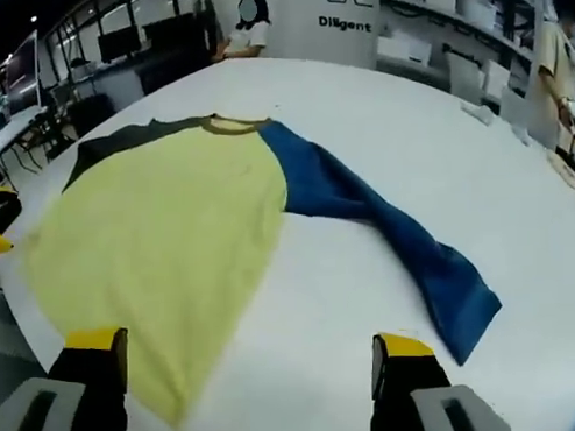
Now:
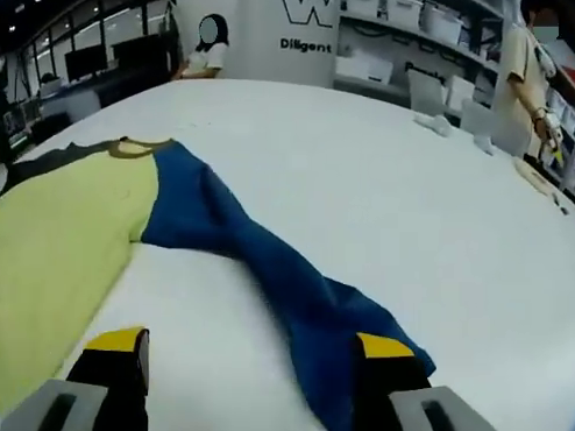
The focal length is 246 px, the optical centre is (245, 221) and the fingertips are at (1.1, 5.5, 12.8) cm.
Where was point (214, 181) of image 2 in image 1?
[332, 158]
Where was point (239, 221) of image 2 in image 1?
[373, 194]
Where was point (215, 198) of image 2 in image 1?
[342, 174]
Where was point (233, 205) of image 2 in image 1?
[360, 180]
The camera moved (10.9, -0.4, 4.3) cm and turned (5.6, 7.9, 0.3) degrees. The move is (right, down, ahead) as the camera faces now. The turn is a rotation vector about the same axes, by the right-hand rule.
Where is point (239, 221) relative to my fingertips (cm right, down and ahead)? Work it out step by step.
In image 1: (373, 194)
Lens distortion: too large to triangulate
Estimated depth ≈ 21.2 cm
Right of the camera = (x - centre x) · depth / focal length = (239 - 245) · 21.2 / 246 = -0.5 cm
Down from the camera = (y - centre y) · depth / focal length = (221 - 221) · 21.2 / 246 = 0.0 cm
From the fingertips = (right, down, depth) - fingertips = (-0.5, 0.0, 21.2) - (1.1, 5.5, 12.8) = (-1.6, -5.5, 8.4) cm
Between the fingers? no
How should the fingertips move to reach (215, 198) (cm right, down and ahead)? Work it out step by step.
In image 1: (342, 174)
Lens distortion: too large to triangulate
Estimated depth ≈ 25.0 cm
Right of the camera = (x - centre x) · depth / focal length = (215 - 245) · 25.0 / 246 = -3.0 cm
Down from the camera = (y - centre y) · depth / focal length = (198 - 221) · 25.0 / 246 = -2.3 cm
From the fingertips = (right, down, depth) - fingertips = (-3.0, -2.3, 25.0) - (1.1, 5.5, 12.8) = (-4.1, -7.8, 12.2) cm
Between the fingers? no
